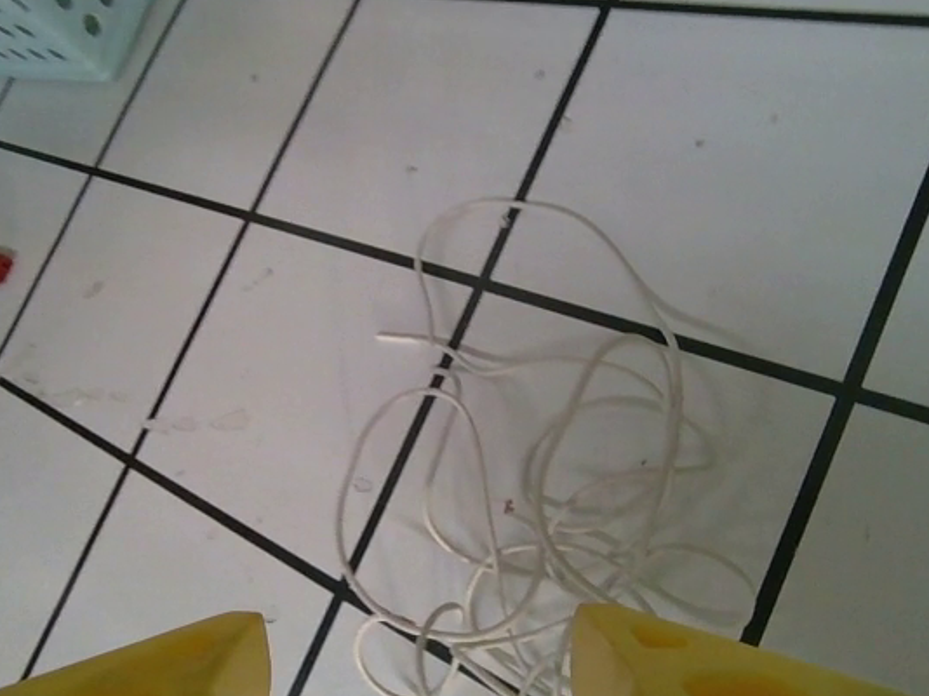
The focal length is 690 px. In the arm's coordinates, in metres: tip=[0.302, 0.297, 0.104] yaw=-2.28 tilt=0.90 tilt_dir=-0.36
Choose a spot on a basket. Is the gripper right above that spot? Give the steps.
Basket: at (60, 23)
Where the gripper would land: (563, 646)
Error right in the picture ~ -0.174 m
Error up in the picture ~ 0.244 m
Picture right, in the arm's axes = (cos(yaw), sin(yaw)) = (cos(-2.28), sin(-2.28)) = (-0.651, -0.759)
Picture up, in the arm's axes = (-sin(yaw), cos(yaw)) = (0.759, -0.651)
Move = error right * picture right + error up * picture up = -0.174 * (-0.651, -0.759) + 0.244 * (0.759, -0.651) = (0.298, -0.027) m
Goal = tip + move = (0.302, 0.297) + (0.298, -0.027) = (0.600, 0.270) m
Distance to move = sqrt(0.298**2 + (-0.027)**2) = 0.299 m
Lined up (within 0.02 m)? 0.299 >= 0.02, so no
